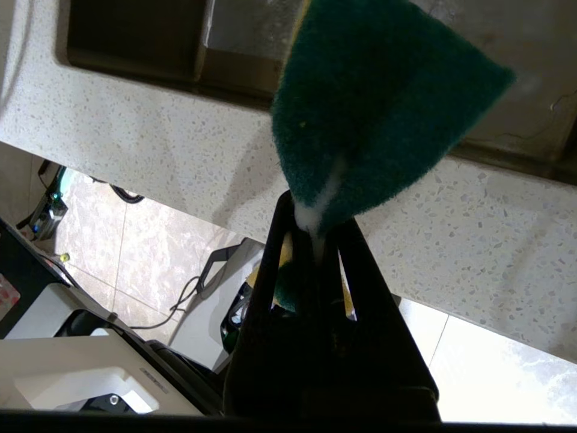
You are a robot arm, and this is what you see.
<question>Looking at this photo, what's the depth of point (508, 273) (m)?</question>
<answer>approx. 0.243 m</answer>
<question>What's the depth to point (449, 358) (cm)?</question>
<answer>approx. 107.4 cm</answer>
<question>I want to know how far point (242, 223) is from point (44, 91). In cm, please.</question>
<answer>approx. 26.3 cm</answer>
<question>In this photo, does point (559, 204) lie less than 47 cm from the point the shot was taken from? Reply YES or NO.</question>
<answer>YES</answer>
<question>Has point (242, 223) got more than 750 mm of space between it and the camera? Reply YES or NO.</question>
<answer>NO</answer>
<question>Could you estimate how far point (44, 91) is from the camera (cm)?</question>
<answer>approx. 38.9 cm</answer>
